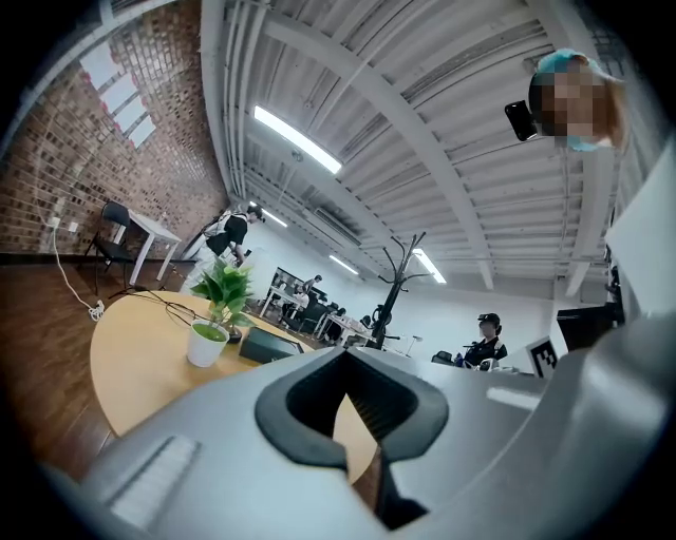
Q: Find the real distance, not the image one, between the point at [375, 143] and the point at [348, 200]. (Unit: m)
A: 1.14m
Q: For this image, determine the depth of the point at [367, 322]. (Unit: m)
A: 4.12m
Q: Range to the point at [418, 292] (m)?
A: 4.02m
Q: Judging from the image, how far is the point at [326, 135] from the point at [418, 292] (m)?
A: 3.99m
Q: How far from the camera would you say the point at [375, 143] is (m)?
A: 1.64m
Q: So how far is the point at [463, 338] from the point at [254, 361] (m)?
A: 3.74m
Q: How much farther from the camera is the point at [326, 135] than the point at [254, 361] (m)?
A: 1.32m
